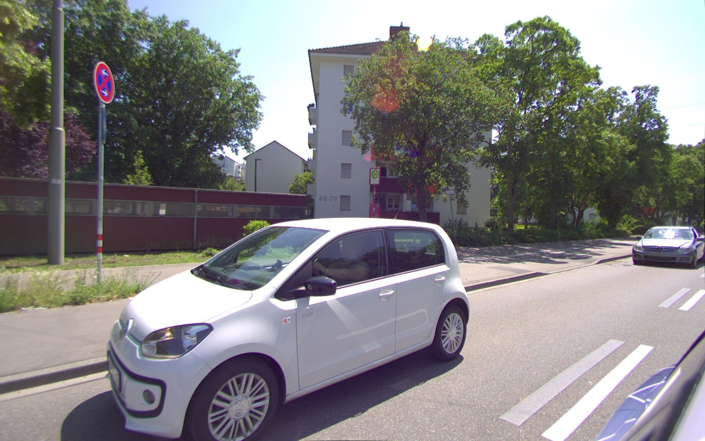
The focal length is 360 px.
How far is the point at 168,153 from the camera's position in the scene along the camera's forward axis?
137 feet

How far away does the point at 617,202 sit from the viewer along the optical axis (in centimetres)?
3365

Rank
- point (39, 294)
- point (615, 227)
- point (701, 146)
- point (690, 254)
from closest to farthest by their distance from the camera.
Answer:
point (39, 294) → point (690, 254) → point (615, 227) → point (701, 146)

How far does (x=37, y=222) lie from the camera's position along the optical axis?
11.1 meters

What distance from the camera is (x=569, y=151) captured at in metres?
25.5

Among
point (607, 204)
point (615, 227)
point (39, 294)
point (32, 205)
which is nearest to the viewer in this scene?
point (39, 294)

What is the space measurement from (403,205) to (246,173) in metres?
46.9

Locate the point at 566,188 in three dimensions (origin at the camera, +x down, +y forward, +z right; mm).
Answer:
(-1767, 24269, 14585)

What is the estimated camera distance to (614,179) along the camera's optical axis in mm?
31652

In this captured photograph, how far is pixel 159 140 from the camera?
41850 millimetres

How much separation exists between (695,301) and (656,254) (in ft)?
24.6

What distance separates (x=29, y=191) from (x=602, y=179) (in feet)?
128

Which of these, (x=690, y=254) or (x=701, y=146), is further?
(x=701, y=146)

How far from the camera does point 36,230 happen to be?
439 inches

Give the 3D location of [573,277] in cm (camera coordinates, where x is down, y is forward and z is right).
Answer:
(158, 984, 610)

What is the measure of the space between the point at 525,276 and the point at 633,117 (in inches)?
1368

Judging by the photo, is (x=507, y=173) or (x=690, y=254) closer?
(x=690, y=254)

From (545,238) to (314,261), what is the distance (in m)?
21.4

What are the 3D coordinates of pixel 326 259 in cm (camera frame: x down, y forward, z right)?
(51, 449, -27)

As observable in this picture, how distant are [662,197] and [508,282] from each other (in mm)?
48564

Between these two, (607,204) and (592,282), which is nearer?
(592,282)

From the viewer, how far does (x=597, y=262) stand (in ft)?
44.3

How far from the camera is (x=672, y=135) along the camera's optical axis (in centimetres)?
3267
